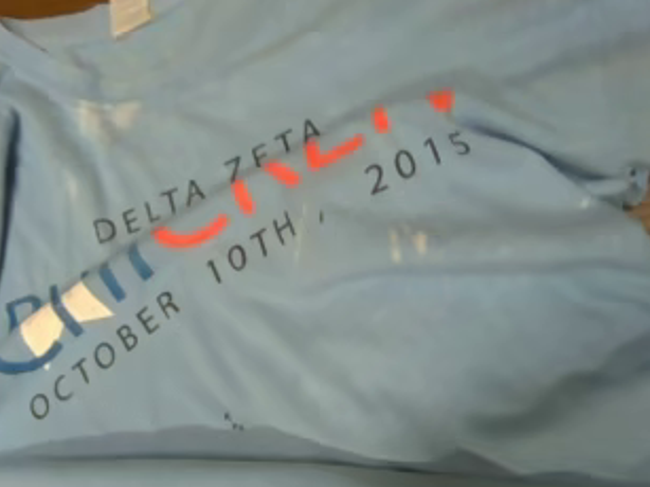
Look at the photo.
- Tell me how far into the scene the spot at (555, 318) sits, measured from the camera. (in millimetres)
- I'd say 335 mm.
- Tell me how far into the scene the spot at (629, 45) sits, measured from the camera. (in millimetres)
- I'd say 345 mm.
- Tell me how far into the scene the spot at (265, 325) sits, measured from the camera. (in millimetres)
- I'd say 375 mm.
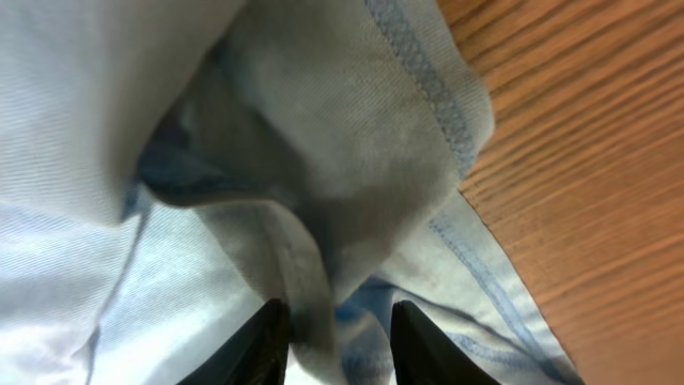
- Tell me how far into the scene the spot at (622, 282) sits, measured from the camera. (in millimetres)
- I'd say 152 mm.
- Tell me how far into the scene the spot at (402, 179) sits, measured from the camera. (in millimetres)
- I'd say 107 mm.
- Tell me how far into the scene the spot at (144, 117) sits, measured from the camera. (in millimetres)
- I'd say 92 mm.
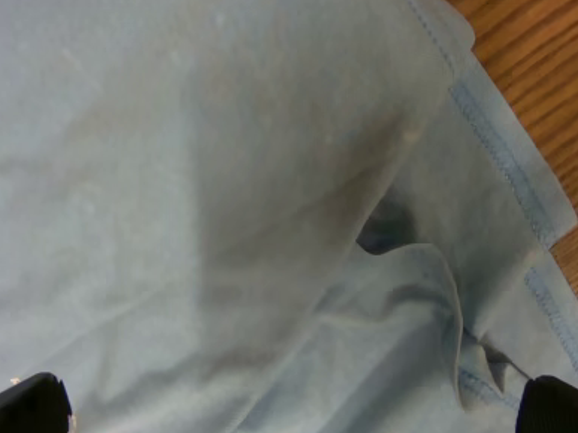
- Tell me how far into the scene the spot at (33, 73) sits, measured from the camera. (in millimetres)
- I'd say 196 mm.
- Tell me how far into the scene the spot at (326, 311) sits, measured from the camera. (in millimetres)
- I'd say 219 mm.
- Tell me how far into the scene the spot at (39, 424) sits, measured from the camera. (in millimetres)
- I'd say 85 mm.
